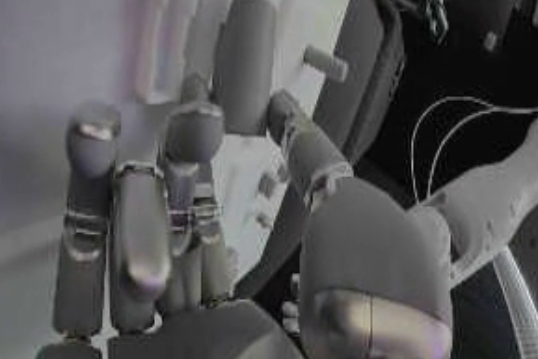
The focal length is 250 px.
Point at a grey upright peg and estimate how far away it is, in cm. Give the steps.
Location: (241, 60)
Edge pixels: (214, 60), (272, 67)
Size in the image = √((272 − 214)² + (67 − 60)²) = 58 px
True size ≈ 3.1 cm
Distance = focal length × true size ÷ size in the image = 250 × 3.1 ÷ 58 = 13.4 cm
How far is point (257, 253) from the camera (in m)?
0.404
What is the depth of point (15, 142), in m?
0.079
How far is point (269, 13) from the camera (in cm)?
12.0
